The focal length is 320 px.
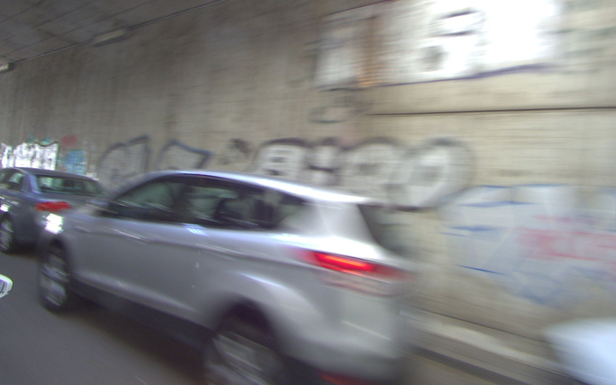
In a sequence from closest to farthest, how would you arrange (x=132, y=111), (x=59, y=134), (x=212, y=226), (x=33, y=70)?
(x=212, y=226), (x=132, y=111), (x=59, y=134), (x=33, y=70)

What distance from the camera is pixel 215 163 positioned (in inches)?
239

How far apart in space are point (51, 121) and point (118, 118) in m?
3.94

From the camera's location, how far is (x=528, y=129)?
11.7ft

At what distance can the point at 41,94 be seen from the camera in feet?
34.4

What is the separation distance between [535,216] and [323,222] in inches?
109

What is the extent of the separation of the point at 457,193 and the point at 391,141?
1076 millimetres

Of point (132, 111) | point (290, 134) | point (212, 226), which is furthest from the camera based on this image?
point (132, 111)

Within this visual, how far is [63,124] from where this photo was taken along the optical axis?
950 centimetres

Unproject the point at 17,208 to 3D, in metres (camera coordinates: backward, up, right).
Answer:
(-5.16, -0.11, -4.76)

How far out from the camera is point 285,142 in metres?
5.22

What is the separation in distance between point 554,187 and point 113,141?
9.02 meters

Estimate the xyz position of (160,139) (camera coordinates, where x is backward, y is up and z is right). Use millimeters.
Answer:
(-6978, 1315, -3277)

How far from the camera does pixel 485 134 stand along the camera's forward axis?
3.76 m

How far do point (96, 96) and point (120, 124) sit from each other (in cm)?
155

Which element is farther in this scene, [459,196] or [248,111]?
[248,111]

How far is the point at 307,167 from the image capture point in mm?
4964

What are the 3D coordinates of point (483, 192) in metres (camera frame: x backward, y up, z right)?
(-3.77, 0.10, 2.07)

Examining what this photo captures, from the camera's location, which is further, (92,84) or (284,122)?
(92,84)

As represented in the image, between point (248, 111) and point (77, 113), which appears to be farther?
point (77, 113)

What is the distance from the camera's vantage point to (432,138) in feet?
13.4

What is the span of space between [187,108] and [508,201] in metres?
5.94

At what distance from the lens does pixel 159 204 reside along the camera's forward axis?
9.33 feet
